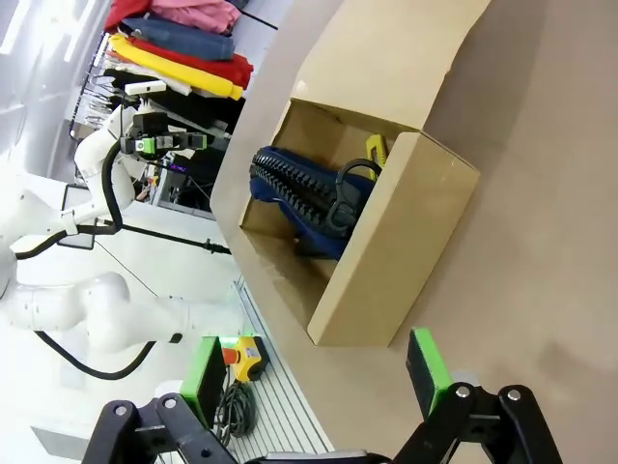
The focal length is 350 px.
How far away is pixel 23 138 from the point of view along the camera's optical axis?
3.097 meters

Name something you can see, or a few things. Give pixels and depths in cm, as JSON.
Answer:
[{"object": "yellow knife", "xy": [376, 149], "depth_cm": 37.5}]

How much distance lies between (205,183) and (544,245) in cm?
308.1

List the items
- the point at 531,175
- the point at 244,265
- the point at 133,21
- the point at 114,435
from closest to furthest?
the point at 114,435 → the point at 531,175 → the point at 244,265 → the point at 133,21

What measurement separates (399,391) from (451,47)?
0.289 metres

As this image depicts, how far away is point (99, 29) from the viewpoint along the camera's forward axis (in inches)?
163.94

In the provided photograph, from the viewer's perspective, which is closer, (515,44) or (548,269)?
(548,269)

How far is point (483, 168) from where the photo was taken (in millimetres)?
267

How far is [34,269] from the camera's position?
1505 millimetres

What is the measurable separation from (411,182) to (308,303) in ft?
0.514

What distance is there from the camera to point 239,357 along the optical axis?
29.46 inches

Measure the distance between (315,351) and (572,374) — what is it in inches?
11.53

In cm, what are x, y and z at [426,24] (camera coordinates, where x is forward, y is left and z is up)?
(24.4, -9.8, 18.0)

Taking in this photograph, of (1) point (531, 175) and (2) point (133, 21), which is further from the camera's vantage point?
(2) point (133, 21)

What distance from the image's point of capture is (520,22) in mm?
240

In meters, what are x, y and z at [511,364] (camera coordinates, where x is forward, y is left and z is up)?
(0.213, -0.146, -0.090)

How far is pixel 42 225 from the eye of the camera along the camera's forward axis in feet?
1.913

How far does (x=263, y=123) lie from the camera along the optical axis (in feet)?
2.312
